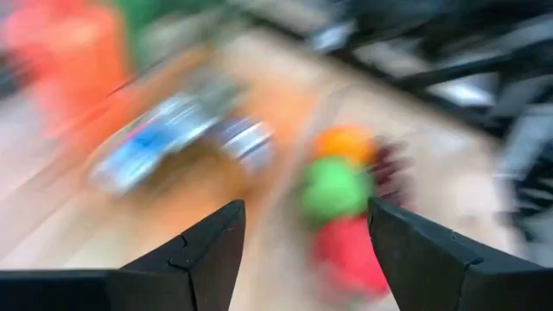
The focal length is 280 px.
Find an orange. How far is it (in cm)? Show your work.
Location: (346, 142)
Edges: (316, 138), (375, 149)
Apparent span = sqrt((375 - 316)^2 + (149 - 138)^2) = 60 px
Real span: about 8.2 cm
Depth = focal length * real span / apparent span = 280 * 8.2 / 60 = 38.3 cm
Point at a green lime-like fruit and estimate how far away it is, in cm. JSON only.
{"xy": [337, 193], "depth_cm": 30.4}
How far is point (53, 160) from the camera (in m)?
0.316
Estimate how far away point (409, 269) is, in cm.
7.7
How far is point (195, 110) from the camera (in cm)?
36.2
